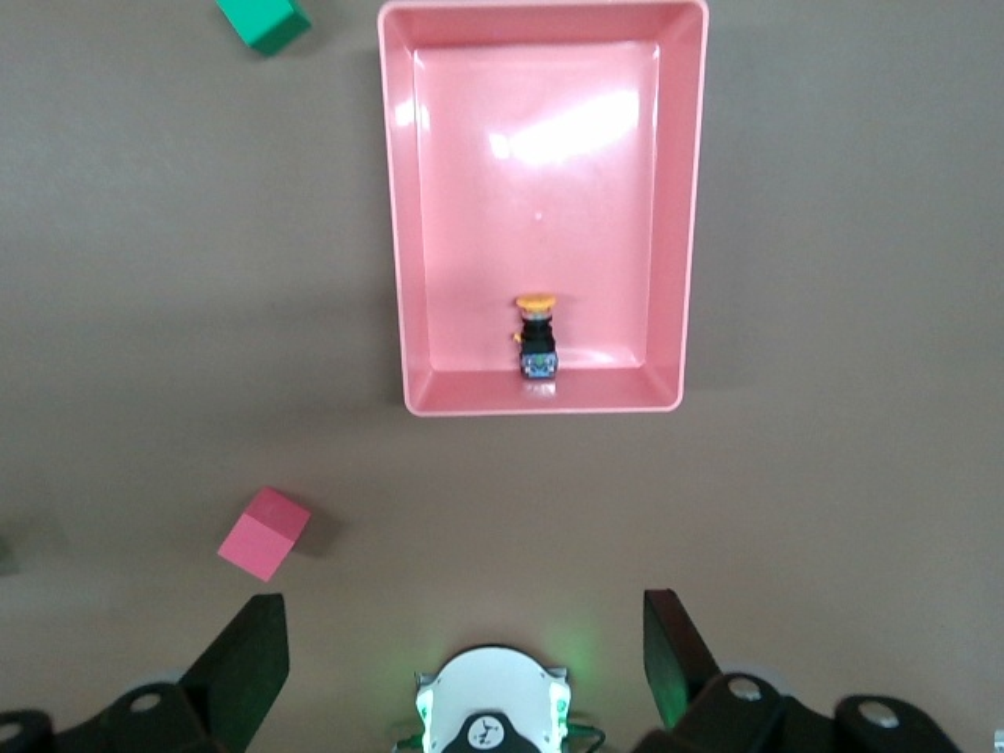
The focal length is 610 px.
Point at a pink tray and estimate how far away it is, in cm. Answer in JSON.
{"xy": [545, 118], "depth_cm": 54.8}
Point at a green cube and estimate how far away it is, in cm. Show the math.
Position in the image: (267, 24)
Edges: (234, 27), (309, 27)
Size in pixels = 309 − 234 = 75 px
True size ≈ 6.3 cm
Depth = focal length × true size ÷ size in pixels = 610 × 6.3 ÷ 75 = 51.2 cm
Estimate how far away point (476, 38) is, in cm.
50.1
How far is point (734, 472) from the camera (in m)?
0.66
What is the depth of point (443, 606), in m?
0.71
